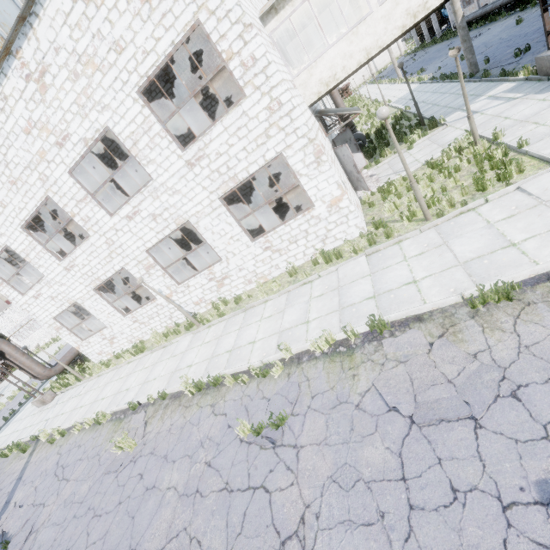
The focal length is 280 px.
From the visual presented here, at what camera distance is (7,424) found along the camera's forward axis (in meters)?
20.1

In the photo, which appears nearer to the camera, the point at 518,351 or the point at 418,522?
the point at 418,522

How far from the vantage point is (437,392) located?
445 cm

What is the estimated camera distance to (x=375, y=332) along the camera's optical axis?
616 centimetres

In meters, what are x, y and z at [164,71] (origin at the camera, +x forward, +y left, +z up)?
(16.19, 6.50, 11.96)

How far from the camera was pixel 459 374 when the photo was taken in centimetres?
446

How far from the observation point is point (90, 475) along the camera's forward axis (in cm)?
855

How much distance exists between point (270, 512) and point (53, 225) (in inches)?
877

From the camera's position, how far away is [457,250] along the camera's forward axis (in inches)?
258

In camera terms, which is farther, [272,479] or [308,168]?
[308,168]

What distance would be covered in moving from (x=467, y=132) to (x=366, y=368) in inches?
401

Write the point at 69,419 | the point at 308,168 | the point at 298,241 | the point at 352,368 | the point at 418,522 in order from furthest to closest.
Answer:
the point at 69,419 → the point at 298,241 → the point at 308,168 → the point at 352,368 → the point at 418,522

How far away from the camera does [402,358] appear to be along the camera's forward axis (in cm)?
527

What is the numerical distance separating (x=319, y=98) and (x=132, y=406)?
44.2 ft

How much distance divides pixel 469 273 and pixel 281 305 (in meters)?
5.50

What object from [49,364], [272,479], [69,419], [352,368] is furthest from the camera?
[49,364]

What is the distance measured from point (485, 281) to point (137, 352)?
592 inches

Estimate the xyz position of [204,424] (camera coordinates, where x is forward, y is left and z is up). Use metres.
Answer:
(7.21, 1.86, -3.93)

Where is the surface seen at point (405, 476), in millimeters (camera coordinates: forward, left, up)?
(3865, -1830, -2832)

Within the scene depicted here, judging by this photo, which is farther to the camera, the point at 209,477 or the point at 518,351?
the point at 209,477

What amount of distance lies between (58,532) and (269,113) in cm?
1316

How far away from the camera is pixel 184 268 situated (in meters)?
18.0

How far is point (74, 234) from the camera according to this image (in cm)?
2000
